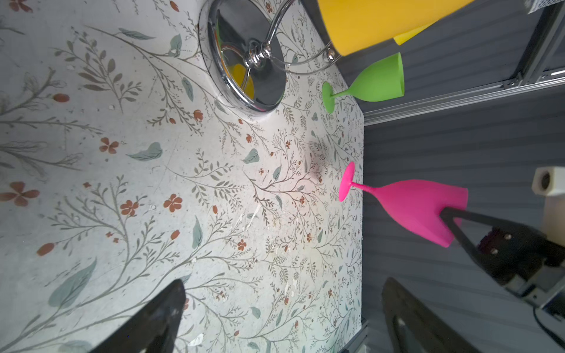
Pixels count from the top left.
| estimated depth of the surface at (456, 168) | 25.4 in |
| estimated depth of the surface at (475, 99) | 25.7 in |
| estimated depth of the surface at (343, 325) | 20.4 in |
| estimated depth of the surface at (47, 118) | 5.3 in |
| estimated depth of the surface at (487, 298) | 21.1 in |
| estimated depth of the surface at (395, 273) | 26.5 in |
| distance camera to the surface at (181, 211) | 8.0 in |
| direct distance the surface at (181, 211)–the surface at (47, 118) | 4.4 in |
